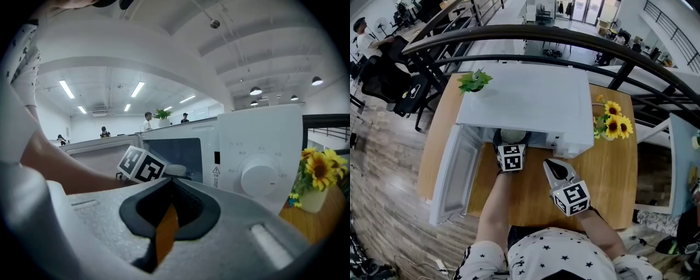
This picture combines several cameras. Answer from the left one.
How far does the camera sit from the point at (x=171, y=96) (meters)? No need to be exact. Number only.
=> 4.7
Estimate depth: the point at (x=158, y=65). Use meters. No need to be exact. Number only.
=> 1.2
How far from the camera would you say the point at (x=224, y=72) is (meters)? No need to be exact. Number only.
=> 2.8
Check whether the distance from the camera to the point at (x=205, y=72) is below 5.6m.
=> yes
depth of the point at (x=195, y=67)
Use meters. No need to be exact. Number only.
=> 2.0
